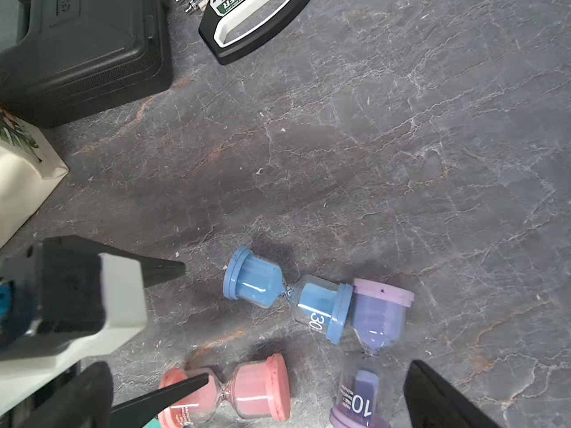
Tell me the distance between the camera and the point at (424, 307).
about 25.3 centimetres
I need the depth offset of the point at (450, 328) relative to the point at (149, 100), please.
about -10.0 centimetres
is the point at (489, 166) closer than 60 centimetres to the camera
yes
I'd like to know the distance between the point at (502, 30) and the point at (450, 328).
about 25.9 centimetres
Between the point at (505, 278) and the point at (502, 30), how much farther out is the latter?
about 4.9 centimetres
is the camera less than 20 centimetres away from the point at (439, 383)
yes
